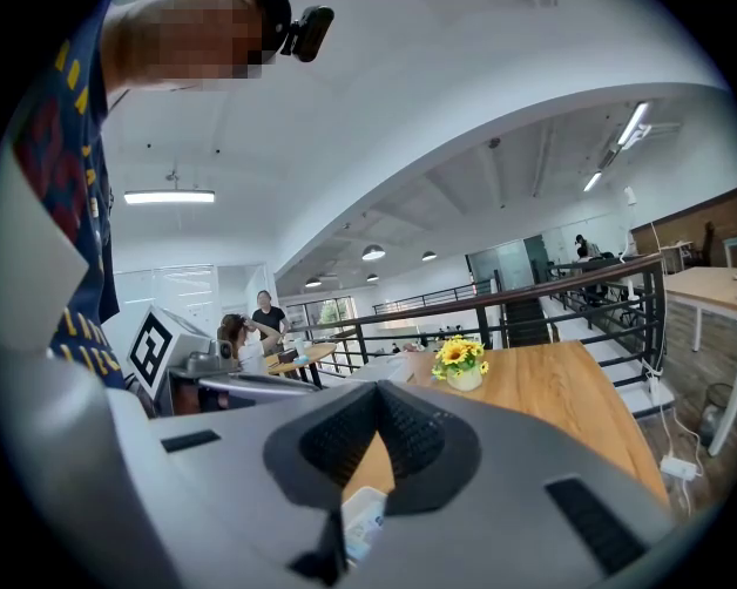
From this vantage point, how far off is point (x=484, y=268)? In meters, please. about 5.240 m
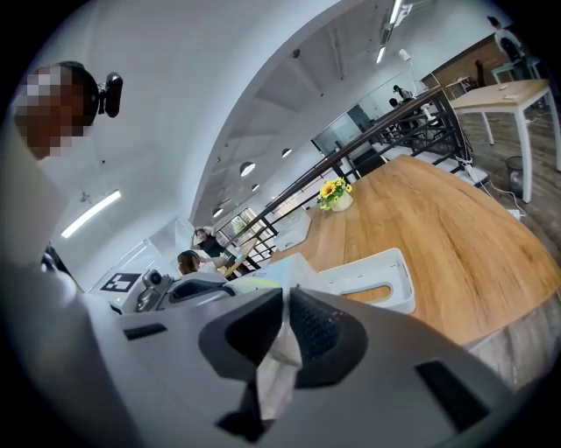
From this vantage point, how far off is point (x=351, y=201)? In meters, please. about 0.659 m
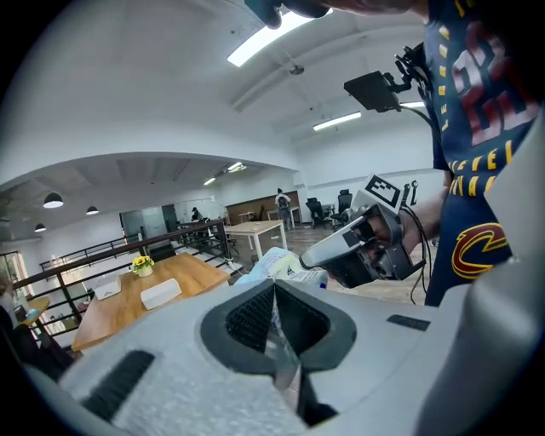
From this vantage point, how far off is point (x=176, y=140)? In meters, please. about 1.514 m
